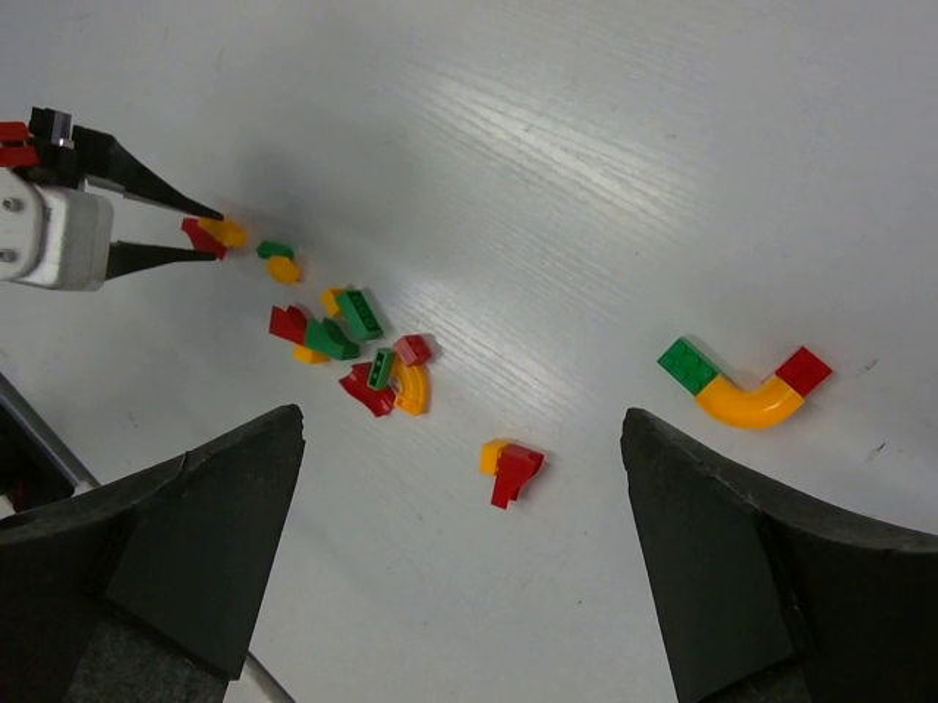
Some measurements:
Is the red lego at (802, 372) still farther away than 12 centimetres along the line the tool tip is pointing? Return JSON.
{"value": false}
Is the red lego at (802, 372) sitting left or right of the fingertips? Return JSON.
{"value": "right"}
